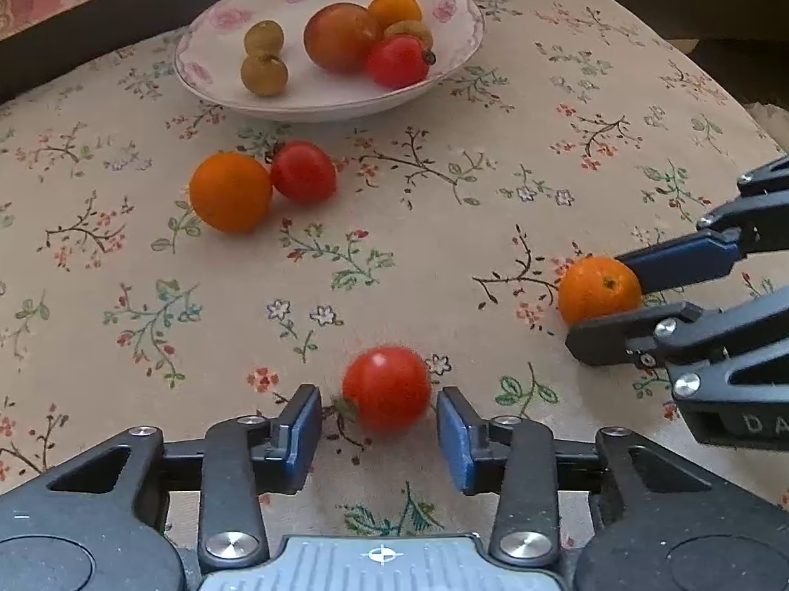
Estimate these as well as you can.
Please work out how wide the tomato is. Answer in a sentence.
The span of the tomato from edge to edge is 2.6 cm.
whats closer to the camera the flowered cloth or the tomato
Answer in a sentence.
Between the tomato and the flowered cloth, the nearer to the camera turns out to be the tomato.
